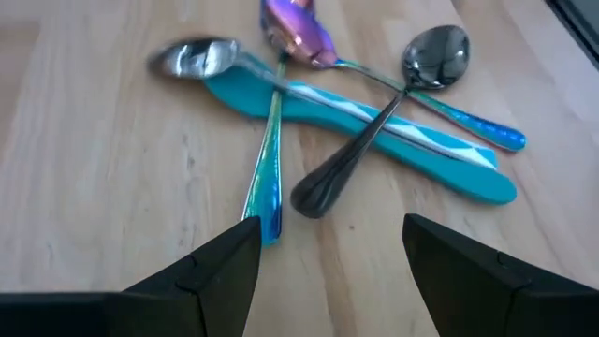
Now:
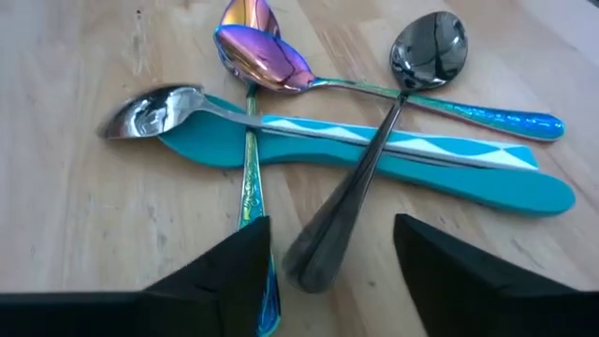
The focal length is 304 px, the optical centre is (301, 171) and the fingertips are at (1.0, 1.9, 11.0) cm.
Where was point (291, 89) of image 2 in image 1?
[318, 63]
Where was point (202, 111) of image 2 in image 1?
[240, 66]
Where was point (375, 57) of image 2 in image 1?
[391, 52]
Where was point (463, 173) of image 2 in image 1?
[439, 160]
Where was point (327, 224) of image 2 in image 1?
[326, 175]
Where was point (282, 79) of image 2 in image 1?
[311, 53]
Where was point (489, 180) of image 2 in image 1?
[458, 169]
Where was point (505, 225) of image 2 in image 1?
[462, 205]
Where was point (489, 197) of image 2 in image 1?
[455, 182]
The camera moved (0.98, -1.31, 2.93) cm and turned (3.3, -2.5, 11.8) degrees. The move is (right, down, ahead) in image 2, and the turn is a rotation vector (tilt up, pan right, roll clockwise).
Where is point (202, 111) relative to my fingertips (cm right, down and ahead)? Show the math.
Same point in image 1: (240, 66)
Lens distortion: small
With the camera's turn undone = (240, 66) rotated by (-3.3, 2.5, -11.8) degrees = (237, 99)
Shift in x = 237 - 202 = 35 px
Pixels from centre = 237 - 301 = -64 px
Depth = (focal length · move right - pixels from centre · move ahead) / shift = (304 · 0.98 - (-64) · 2.93) / 35 = (297.92 - (-187.52)) / 35 = 485.44 / 35 = 13.9 cm
Right of the camera = (x - centre x) · depth / focal length = (202 - 301) · 13.9 / 304 = -4.5 cm
Down from the camera = (y - centre y) · depth / focal length = (111 - 171) · 13.9 / 304 = -2.7 cm
From the fingertips = (right, down, depth) - fingertips = (-4.5, -2.7, 13.9) - (1.0, 1.9, 11.0) = (-5.5, -4.6, 2.9) cm
Between the fingers? no
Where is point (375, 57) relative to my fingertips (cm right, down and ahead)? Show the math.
Same point in image 1: (391, 52)
Lens distortion: small
With the camera's turn undone = (391, 52) rotated by (-3.3, 2.5, -11.8) degrees = (379, 53)
Shift in x = 379 - 375 = 4 px, too small to triangulate
Depth ≈ 17.5 cm
Right of the camera = (x - centre x) · depth / focal length = (375 - 301) · 17.5 / 304 = 4.3 cm
Down from the camera = (y - centre y) · depth / focal length = (57 - 171) · 17.5 / 304 = -6.6 cm
From the fingertips = (right, down, depth) - fingertips = (4.3, -6.6, 17.5) - (1.0, 1.9, 11.0) = (3.3, -8.5, 6.5) cm
Between the fingers? no
